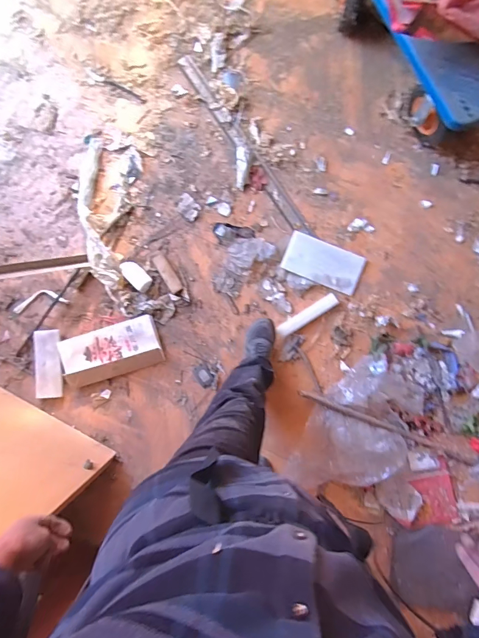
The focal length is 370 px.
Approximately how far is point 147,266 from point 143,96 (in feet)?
2.219

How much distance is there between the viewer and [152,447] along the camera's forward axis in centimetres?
134.9

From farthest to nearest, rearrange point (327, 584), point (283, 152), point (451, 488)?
1. point (283, 152)
2. point (451, 488)
3. point (327, 584)

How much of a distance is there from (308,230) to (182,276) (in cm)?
49.3

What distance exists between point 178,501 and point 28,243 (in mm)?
1341

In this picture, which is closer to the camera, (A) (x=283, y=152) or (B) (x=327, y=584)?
(B) (x=327, y=584)

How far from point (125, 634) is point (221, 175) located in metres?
1.391

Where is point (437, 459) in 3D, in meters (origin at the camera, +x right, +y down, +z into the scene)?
(0.663, 0.473, 1.251)

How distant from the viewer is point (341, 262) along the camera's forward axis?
4.302 feet

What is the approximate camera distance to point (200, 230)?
4.585 feet

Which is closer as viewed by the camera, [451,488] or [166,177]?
[451,488]

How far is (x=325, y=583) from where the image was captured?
0.989 ft

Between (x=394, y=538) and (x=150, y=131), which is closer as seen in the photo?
(x=394, y=538)

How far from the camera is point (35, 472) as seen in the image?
3.570ft

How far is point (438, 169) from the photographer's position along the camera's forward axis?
1.338 metres

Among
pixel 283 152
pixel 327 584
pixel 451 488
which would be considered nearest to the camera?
pixel 327 584

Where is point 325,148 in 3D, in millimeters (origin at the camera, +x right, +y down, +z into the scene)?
(318, -635, 1386)

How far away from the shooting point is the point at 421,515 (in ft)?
4.100

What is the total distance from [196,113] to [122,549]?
1461 millimetres

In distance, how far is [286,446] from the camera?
1274mm

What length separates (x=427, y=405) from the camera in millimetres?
1279

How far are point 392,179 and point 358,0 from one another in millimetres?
594

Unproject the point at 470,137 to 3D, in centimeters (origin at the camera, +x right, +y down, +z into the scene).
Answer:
(80.6, -63.2, 130.0)
